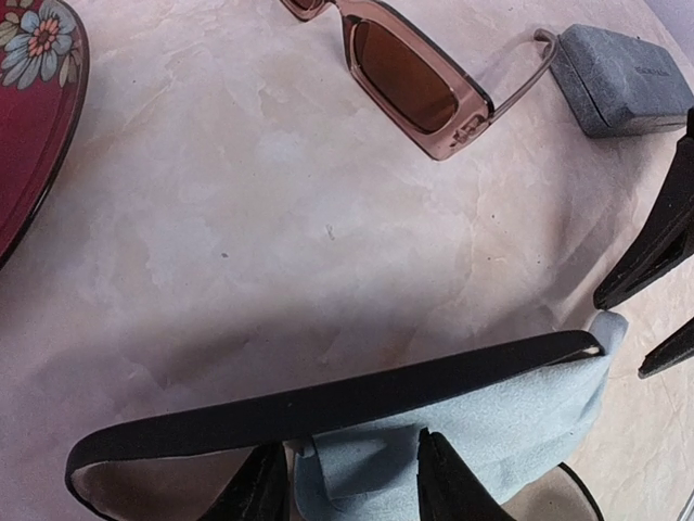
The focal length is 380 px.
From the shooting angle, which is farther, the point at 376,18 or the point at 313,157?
the point at 313,157

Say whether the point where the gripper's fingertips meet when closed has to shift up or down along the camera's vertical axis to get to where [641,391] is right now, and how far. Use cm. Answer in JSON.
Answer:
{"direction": "down", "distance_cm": 2.1}

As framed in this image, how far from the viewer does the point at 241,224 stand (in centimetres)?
12.6

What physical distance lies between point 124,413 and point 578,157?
23.8cm

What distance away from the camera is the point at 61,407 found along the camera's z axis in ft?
0.318

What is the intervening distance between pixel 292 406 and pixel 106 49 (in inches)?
6.36

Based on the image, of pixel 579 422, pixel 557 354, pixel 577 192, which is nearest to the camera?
pixel 557 354

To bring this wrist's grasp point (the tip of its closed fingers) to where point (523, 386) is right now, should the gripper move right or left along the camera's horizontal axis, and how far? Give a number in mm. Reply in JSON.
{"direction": "right", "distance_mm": 49}

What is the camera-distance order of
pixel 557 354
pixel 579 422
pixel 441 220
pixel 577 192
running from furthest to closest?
pixel 577 192
pixel 441 220
pixel 579 422
pixel 557 354

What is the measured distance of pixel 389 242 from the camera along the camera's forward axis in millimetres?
139

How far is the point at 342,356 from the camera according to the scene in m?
0.126

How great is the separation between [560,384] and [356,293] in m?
0.074

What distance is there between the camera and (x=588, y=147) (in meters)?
0.184

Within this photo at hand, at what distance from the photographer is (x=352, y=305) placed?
13.0 centimetres

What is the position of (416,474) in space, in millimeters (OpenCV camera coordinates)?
(21, 64, 101)

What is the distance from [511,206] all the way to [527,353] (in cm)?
8.7

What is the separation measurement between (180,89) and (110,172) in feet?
0.140

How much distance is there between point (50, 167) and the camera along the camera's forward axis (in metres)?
0.093

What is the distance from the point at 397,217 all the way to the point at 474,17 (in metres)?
0.143

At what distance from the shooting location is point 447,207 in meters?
0.148

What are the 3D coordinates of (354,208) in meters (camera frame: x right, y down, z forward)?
(0.002, -0.019, 0.138)

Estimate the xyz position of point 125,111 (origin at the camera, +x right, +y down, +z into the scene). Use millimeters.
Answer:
(-86, -58, 123)

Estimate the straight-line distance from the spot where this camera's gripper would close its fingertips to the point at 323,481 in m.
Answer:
0.018

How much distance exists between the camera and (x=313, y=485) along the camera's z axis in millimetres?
102

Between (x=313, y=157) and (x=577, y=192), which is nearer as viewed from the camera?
(x=313, y=157)

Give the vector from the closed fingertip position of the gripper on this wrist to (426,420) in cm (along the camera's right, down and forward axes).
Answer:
(2.1, -0.7, 0.5)

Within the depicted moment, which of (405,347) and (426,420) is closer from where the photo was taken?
(426,420)
